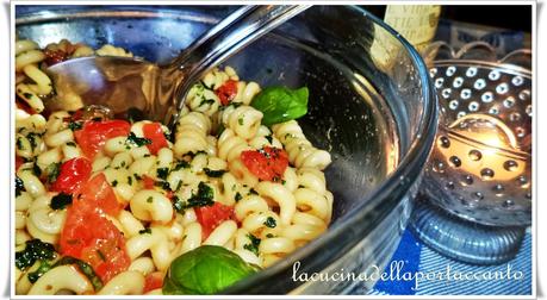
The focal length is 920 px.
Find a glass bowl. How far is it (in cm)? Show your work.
Pixel: (337, 117)
Opposite edges: (16, 6), (416, 188)
Size in pixels = sqrt((416 - 16)^2 + (188 - 6)^2) = 439 px
Physical size: about 20.7 cm
Distance = focal length * physical size / size in pixels = 920 * 20.7 / 439 = 43.4 cm
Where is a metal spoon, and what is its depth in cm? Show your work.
Pixel: (153, 79)
Opposite edges: (48, 107), (305, 7)
Size in pixels = sqrt((305 - 48)^2 + (107 - 7)^2) = 276 px
Physical size: about 13.6 cm
Distance = focal length * physical size / size in pixels = 920 * 13.6 / 276 = 45.3 cm
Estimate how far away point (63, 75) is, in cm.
45.0
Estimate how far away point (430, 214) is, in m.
0.443
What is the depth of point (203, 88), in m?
0.455
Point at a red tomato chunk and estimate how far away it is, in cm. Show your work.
Pixel: (93, 239)
Opposite edges: (69, 207), (118, 273)
Size in pixels = sqrt((118 - 69)^2 + (273 - 207)^2) = 82 px
Physical size: about 3.3 cm
Distance = focal length * physical size / size in pixels = 920 * 3.3 / 82 = 37.0 cm
